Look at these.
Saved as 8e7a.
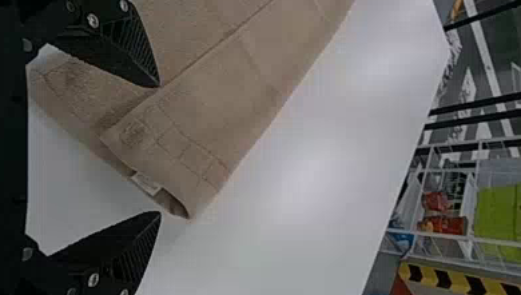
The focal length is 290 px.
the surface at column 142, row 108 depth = 289 millimeters.
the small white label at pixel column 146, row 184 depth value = 288 millimeters.
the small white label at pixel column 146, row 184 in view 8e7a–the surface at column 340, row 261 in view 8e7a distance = 347 millimeters.
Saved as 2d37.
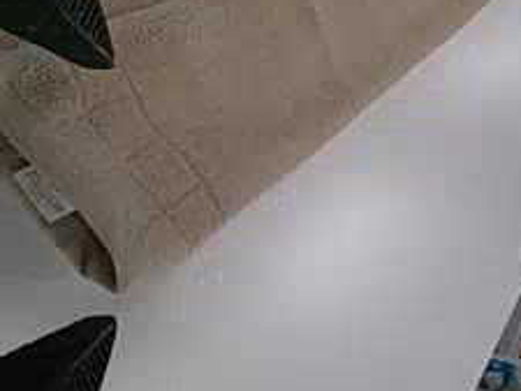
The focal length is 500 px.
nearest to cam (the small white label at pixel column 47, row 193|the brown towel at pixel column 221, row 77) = The small white label.
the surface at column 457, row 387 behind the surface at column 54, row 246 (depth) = 237 millimeters.
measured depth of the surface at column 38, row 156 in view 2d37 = 230 millimeters.
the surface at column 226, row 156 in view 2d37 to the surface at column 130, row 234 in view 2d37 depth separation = 53 millimeters.
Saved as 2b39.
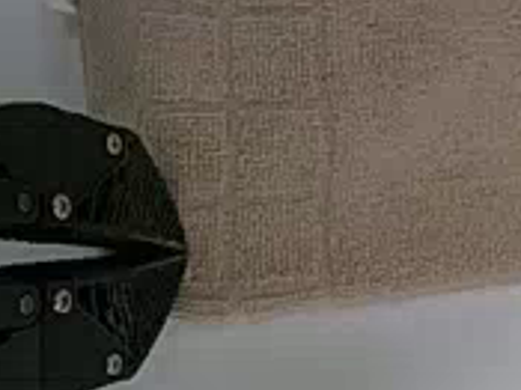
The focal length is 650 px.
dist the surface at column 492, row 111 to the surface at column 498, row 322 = 82 millimeters.
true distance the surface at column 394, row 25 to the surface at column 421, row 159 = 48 millimeters.
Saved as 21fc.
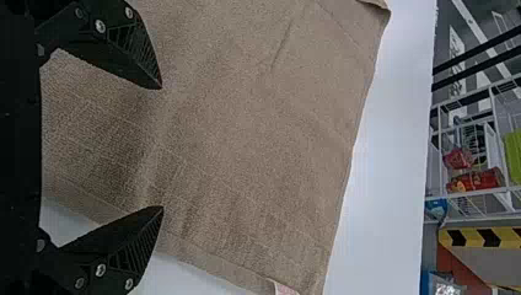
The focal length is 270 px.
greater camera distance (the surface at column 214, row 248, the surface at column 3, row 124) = The surface at column 214, row 248.
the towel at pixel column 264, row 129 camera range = 288 millimeters.
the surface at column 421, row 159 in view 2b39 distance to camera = 233 millimeters.
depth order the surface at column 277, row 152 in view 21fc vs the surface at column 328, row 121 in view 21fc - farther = The surface at column 328, row 121 in view 21fc.
